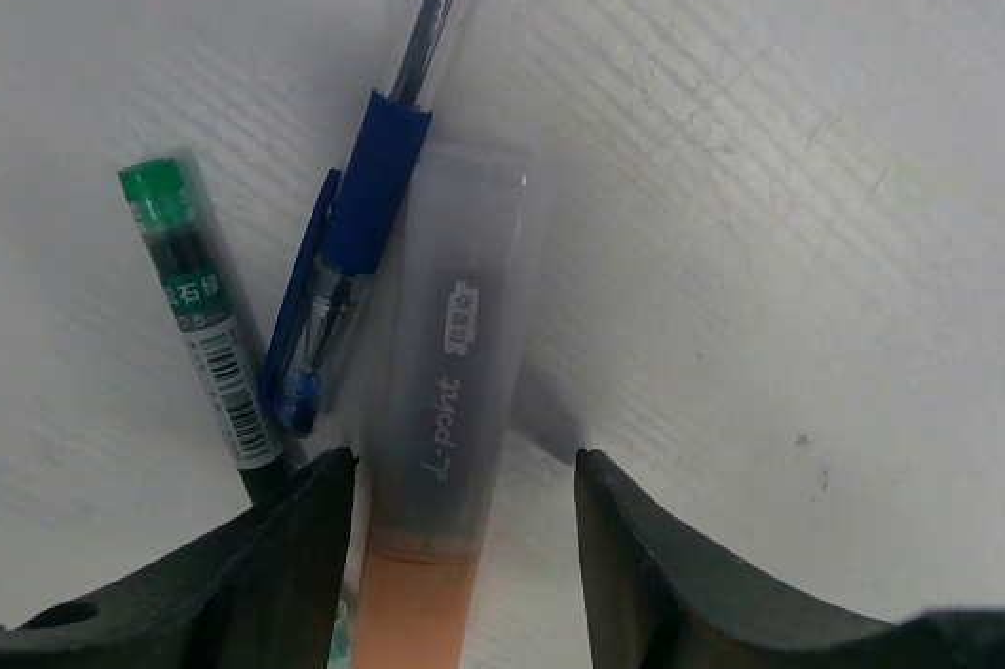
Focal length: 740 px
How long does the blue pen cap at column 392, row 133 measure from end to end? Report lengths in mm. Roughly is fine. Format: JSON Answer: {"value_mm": 29}
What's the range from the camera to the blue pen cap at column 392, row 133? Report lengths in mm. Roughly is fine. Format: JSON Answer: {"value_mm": 119}
